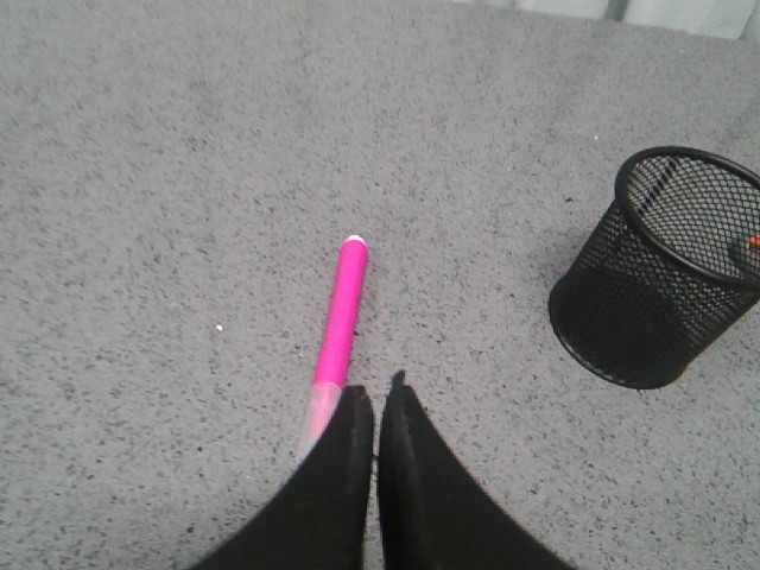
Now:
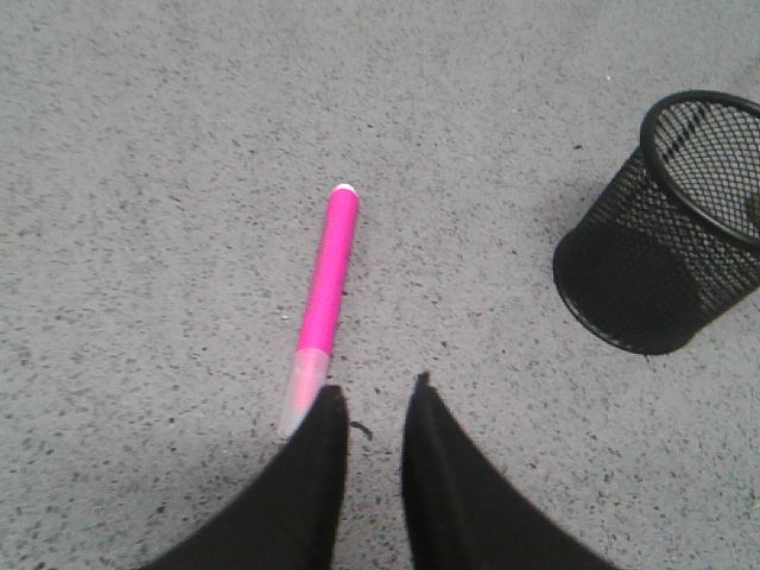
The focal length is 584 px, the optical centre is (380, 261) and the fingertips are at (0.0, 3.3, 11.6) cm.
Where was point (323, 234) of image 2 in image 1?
[336, 281]
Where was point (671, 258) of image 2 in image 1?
[655, 297]
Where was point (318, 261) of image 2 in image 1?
[332, 305]
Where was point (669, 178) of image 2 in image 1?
[643, 225]
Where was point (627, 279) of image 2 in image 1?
[616, 317]
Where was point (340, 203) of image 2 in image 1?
[351, 253]
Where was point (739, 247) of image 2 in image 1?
[711, 283]
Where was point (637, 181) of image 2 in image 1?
[619, 228]
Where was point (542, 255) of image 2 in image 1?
[538, 298]
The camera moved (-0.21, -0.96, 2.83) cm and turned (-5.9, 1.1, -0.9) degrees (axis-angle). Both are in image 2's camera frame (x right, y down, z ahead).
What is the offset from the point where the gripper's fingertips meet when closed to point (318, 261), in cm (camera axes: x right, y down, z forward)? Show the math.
Match in image 1: (332, 305)
Lens distortion: small, but the shift is too small to rely on once the turn is undone
Depth by eye: about 27.9 cm
Right of the camera = (x - centre x) * depth / focal length = (318 - 380) * 27.9 / 584 = -3.0 cm
Down from the camera = (y - centre y) * depth / focal length = (261 - 261) * 27.9 / 584 = 0.0 cm
Offset = (right, down, depth) - fingertips = (-3.0, 0.0, 27.9) - (0.0, 3.3, 11.6) = (-3.0, -3.3, 16.3) cm
Would the fingertips close on that exact spot? no
